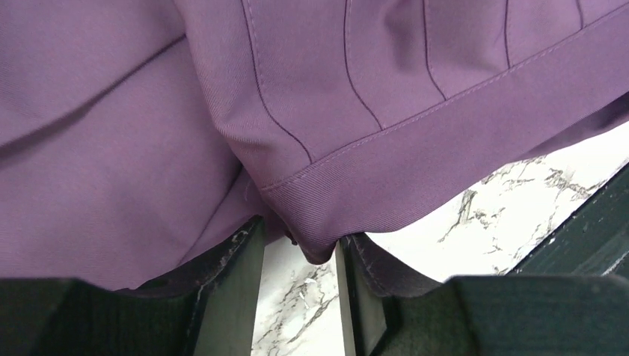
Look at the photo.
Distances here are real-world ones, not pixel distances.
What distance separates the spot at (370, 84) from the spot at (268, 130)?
Roughly 55 millimetres.
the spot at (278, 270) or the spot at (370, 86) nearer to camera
The spot at (370, 86).
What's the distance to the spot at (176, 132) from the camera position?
Roughly 139 millimetres.
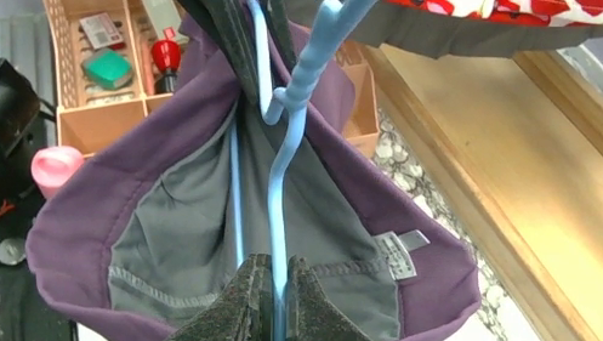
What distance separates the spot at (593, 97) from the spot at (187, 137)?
Roughly 576 millimetres.
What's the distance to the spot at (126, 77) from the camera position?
Roughly 649 millimetres.
